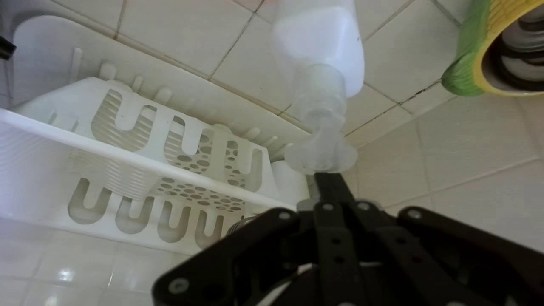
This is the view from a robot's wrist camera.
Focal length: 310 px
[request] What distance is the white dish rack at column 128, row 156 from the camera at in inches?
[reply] 12.7 in
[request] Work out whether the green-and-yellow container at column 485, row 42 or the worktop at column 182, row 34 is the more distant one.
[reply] the worktop
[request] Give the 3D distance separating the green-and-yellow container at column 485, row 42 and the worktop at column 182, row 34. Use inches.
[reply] 11.0 in
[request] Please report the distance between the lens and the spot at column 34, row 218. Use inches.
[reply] 20.1 in
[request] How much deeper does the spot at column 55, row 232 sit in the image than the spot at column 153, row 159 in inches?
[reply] 7.5 in
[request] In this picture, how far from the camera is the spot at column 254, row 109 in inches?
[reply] 16.7 in
